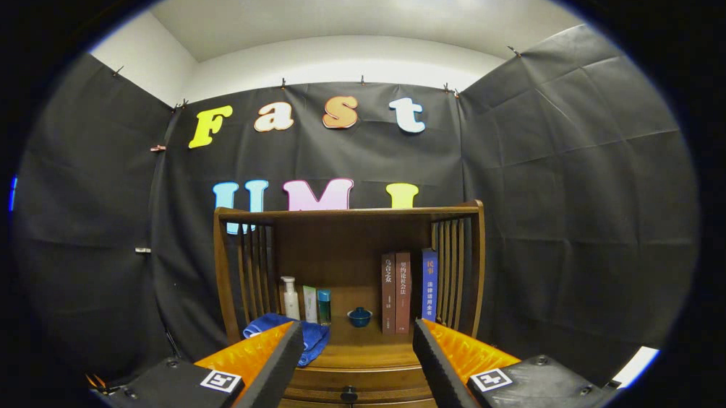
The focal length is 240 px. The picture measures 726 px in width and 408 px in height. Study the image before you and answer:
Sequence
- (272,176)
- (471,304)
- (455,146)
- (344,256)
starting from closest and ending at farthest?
(471,304) → (344,256) → (272,176) → (455,146)

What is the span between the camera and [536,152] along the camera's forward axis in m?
0.804

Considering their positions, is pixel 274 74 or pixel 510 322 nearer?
pixel 510 322

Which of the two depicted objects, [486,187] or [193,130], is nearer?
[486,187]

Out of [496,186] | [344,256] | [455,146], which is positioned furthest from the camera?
[455,146]

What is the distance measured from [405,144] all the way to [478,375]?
49.90 inches

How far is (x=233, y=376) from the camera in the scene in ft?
0.180

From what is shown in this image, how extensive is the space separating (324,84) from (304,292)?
1.404 metres

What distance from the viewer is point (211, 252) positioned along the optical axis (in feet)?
3.322

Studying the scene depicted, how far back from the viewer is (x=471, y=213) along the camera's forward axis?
452 mm

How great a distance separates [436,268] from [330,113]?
1113mm

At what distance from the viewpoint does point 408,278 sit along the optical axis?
0.586 meters

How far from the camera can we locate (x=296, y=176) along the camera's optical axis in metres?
1.134

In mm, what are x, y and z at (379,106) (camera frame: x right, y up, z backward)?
(102, 676, -1310)

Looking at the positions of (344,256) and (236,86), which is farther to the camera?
(236,86)

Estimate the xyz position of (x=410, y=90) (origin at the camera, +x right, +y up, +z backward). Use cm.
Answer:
(31.1, 87.5, -138.6)

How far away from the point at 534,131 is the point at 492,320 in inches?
40.85

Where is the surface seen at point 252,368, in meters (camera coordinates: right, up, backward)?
(-0.050, -0.081, -0.070)

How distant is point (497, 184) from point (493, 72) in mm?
836

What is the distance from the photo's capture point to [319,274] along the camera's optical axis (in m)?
0.745

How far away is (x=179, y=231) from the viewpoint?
101.3cm

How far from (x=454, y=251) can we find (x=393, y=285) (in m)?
0.190

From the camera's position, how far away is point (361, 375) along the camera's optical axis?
0.364 m
